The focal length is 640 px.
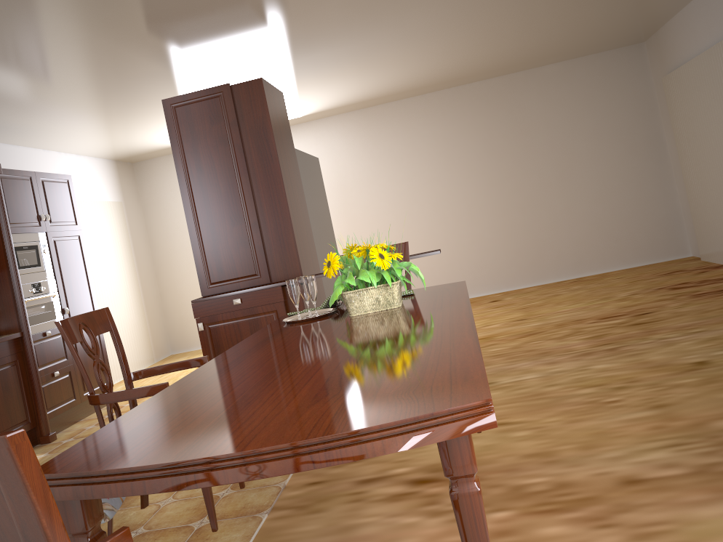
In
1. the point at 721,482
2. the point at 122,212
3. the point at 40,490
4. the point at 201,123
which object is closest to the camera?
the point at 40,490

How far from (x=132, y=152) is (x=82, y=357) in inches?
112

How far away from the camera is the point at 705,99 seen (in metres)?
5.69

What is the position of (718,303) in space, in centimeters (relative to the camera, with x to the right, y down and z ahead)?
(255, 23, 464)

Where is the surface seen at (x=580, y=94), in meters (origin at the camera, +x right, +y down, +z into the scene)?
(2.49, -2.00, 7.19)

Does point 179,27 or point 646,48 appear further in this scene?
point 646,48

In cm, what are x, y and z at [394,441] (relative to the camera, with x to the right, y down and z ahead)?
(5, 23, 91)

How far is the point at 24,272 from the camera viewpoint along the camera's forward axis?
480 centimetres

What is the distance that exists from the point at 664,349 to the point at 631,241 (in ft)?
12.5

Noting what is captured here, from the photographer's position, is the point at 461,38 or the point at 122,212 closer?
the point at 461,38

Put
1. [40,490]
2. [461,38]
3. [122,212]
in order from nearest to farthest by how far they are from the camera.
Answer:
[40,490] < [461,38] < [122,212]

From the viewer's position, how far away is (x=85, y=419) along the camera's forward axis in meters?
5.21

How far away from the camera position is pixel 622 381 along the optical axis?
335 cm

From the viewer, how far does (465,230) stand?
751cm

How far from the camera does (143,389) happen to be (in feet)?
6.66

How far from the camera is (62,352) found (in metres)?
5.08

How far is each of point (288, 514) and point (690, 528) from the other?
143cm

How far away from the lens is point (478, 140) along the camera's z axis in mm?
7395

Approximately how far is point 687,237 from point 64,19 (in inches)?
258

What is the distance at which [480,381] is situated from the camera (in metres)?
1.02

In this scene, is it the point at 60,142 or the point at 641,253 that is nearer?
the point at 60,142

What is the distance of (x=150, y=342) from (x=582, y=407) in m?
5.77

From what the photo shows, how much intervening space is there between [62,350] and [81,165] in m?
2.58
